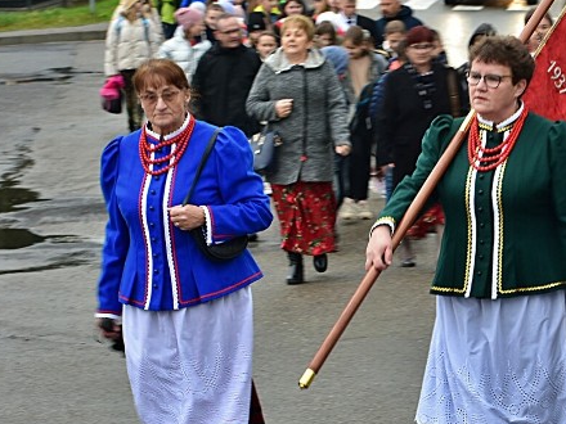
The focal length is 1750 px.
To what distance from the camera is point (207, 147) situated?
643cm

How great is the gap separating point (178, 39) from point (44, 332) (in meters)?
5.66

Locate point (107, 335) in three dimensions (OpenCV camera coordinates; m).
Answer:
(-0.66, 0.47, 6.63)

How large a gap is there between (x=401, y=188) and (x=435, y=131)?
24 cm

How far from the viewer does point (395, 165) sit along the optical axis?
11866 mm

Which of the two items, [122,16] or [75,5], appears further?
[75,5]

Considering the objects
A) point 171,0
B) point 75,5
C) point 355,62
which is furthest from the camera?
point 75,5

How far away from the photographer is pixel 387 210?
625 cm

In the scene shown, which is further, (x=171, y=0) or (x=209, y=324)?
(x=171, y=0)

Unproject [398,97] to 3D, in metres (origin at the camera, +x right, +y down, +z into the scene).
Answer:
(0.78, -0.78, 11.86)

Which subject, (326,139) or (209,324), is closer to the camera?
(209,324)

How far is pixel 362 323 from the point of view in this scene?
10.5 m

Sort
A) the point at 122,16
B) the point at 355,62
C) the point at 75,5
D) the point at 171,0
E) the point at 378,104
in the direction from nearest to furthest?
1. the point at 378,104
2. the point at 355,62
3. the point at 122,16
4. the point at 171,0
5. the point at 75,5

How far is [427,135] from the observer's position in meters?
6.28

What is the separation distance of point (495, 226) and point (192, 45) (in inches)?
401

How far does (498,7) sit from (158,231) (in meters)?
30.1

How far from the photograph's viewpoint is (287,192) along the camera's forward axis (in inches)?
475

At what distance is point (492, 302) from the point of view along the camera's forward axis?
593 cm

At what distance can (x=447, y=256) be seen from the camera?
6.04 meters

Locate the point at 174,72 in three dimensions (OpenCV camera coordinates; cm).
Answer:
(-39, -50, 635)

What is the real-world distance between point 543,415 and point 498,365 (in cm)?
23

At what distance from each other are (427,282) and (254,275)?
5286 mm

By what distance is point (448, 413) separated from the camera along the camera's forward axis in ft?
19.6
